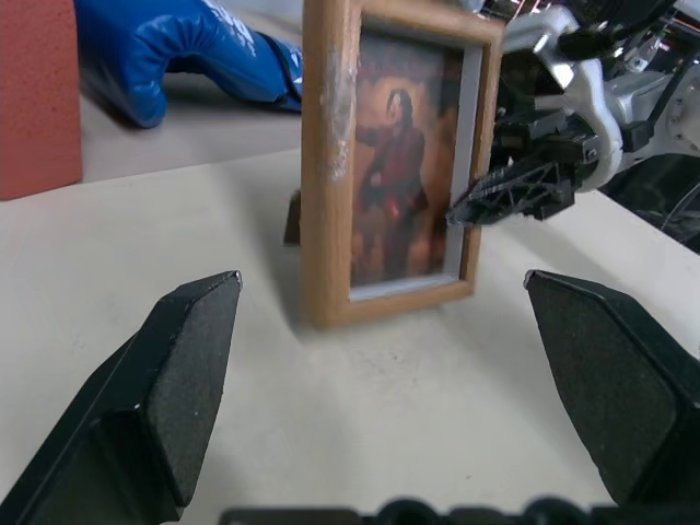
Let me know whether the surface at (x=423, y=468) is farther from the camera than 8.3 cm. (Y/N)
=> Y.
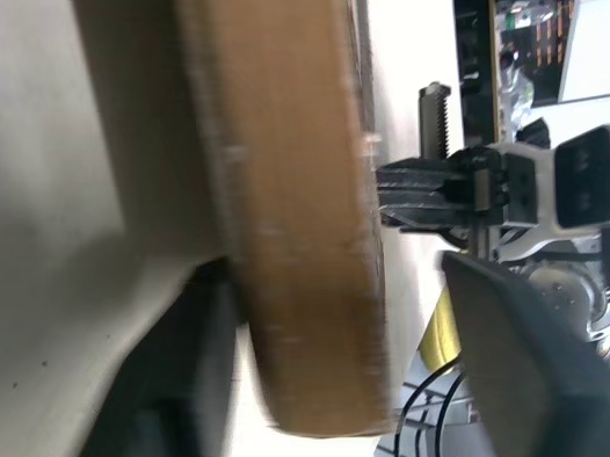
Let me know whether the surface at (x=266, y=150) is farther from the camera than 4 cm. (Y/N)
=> Y.
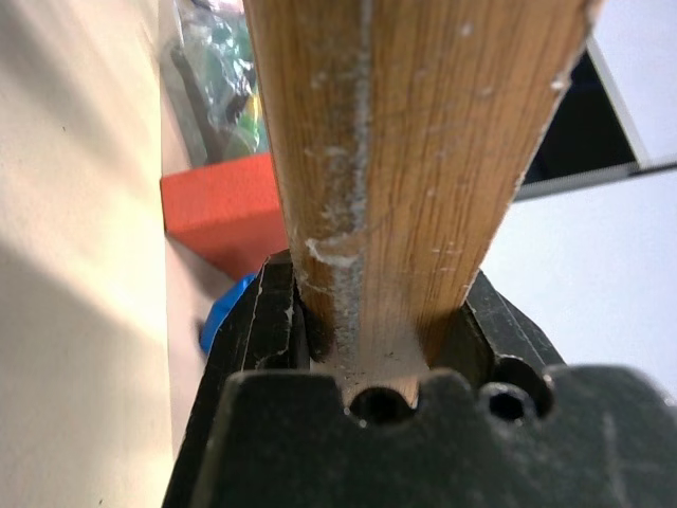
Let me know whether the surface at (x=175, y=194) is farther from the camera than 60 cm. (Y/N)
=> N.
